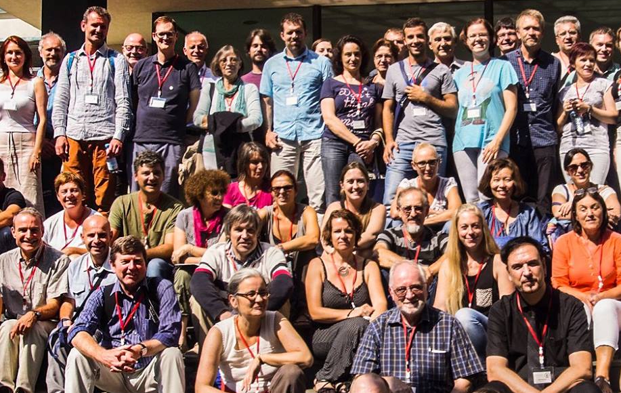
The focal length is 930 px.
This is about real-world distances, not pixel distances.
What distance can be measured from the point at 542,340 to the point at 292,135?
138 inches

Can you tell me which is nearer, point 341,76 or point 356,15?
point 341,76

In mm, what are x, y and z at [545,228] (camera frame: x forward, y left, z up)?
(6643, -1718, -235)

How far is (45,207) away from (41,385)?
8.45 feet

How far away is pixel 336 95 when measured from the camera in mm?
7994

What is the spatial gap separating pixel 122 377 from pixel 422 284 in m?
2.00

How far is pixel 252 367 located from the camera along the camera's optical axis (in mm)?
5503

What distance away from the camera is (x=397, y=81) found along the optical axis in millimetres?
7805

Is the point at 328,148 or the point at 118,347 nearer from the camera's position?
the point at 118,347

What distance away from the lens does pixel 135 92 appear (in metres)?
8.41

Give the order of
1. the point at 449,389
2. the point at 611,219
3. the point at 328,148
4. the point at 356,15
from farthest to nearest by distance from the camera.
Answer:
the point at 356,15, the point at 328,148, the point at 611,219, the point at 449,389

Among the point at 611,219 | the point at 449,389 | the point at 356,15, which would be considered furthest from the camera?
the point at 356,15

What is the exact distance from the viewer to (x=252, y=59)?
28.8 feet

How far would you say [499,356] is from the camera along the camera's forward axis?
17.5 ft

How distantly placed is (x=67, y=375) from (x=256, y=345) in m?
1.15

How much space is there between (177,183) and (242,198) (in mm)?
990

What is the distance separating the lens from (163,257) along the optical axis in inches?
278

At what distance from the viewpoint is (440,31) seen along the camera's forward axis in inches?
301

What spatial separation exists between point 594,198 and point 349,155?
262 centimetres

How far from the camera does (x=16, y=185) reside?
8384 mm

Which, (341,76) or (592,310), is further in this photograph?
(341,76)

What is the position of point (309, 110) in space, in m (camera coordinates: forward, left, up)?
(8.15, -0.01, 0.74)

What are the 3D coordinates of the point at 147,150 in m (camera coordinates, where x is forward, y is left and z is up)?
(7.96, 1.34, 0.38)
